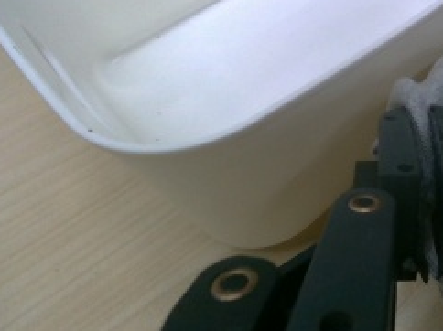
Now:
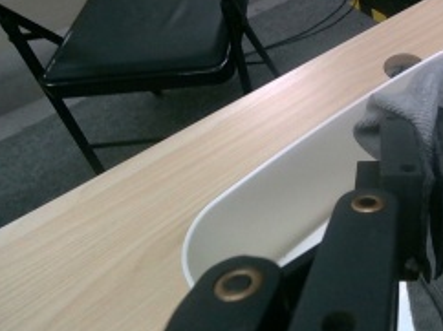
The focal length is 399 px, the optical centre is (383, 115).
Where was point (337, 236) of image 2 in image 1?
on the gripper
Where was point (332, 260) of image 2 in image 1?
on the gripper
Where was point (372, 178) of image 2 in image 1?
on the gripper
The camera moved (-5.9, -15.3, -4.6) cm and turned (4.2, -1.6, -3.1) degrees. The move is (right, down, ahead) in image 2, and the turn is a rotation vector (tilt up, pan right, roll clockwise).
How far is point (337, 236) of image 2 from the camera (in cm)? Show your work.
Same point in image 1: it moves with the camera, so can't triangulate
Depth ≈ 6.3 cm
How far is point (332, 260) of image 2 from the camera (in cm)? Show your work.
Same point in image 1: it moves with the camera, so can't triangulate
Depth ≈ 5.8 cm
